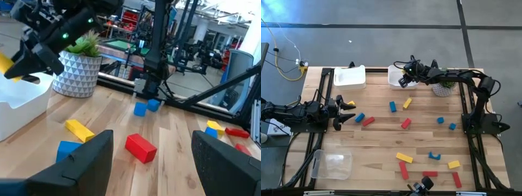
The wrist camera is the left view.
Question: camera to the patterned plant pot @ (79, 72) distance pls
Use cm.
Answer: 58.6 centimeters.

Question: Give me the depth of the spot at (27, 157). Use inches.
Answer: 13.3 inches.

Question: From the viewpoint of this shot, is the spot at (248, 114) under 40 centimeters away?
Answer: No.

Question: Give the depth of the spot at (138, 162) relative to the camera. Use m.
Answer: 0.400 meters.

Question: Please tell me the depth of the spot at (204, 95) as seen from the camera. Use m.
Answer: 0.733 meters.

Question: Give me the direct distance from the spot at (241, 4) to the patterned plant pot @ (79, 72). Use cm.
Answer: 442.0 centimeters.

